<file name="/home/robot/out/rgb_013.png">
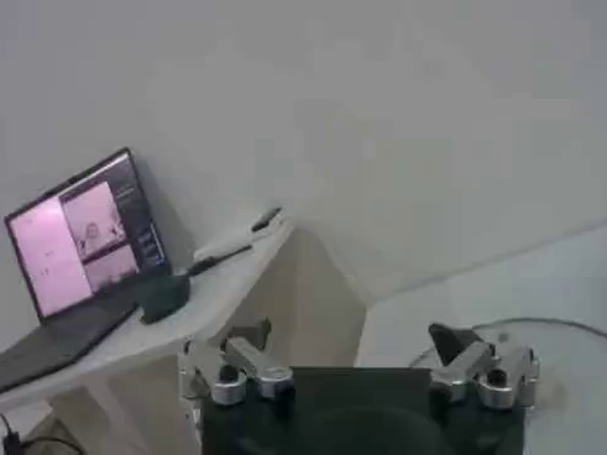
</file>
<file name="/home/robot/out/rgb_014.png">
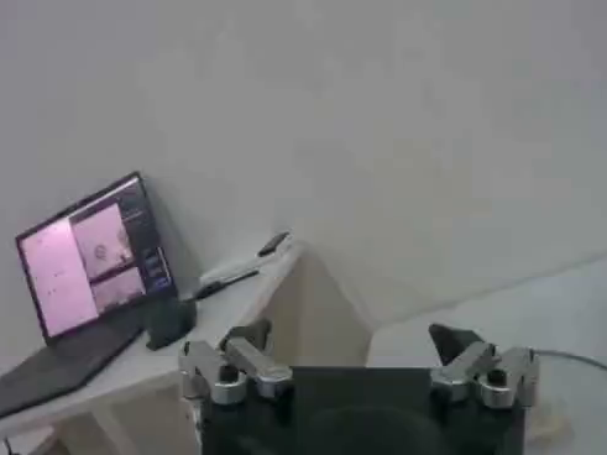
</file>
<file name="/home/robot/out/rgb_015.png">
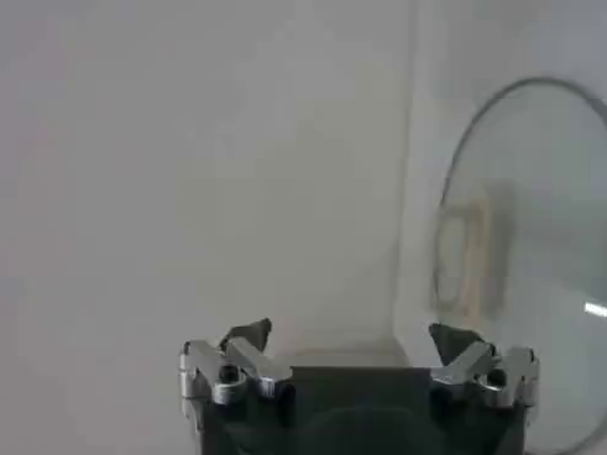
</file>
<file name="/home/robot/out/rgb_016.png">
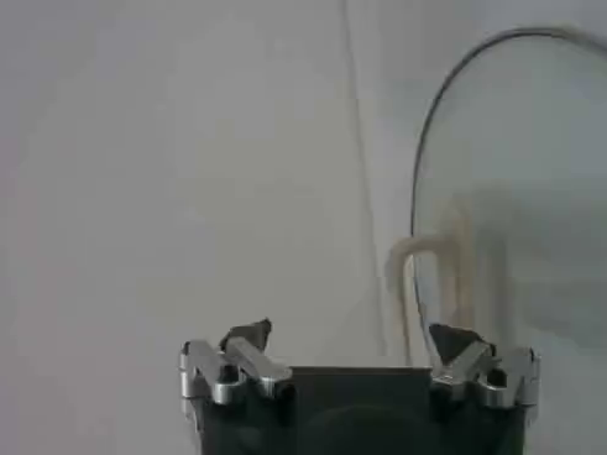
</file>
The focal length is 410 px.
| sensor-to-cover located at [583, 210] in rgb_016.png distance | 6.6 inches |
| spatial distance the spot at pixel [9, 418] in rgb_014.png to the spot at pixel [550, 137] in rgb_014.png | 34.4 inches |
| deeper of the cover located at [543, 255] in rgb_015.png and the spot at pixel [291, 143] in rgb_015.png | The spot at pixel [291, 143] in rgb_015.png |
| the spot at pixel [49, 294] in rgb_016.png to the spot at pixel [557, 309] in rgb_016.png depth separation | 14.8 inches |
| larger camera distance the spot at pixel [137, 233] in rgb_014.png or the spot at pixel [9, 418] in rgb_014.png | The spot at pixel [137, 233] in rgb_014.png |
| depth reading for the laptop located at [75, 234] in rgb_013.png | 34.7 inches |
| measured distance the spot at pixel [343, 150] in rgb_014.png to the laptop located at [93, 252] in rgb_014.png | 22.2 inches |
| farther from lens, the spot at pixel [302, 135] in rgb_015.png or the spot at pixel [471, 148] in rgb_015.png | The spot at pixel [302, 135] in rgb_015.png |
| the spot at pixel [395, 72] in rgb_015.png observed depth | 24.8 inches |
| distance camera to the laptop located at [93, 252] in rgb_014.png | 34.6 inches |
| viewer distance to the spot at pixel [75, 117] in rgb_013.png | 33.0 inches |
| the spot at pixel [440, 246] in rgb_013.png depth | 27.5 inches |
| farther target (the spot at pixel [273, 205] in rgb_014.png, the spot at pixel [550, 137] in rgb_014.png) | The spot at pixel [273, 205] in rgb_014.png |
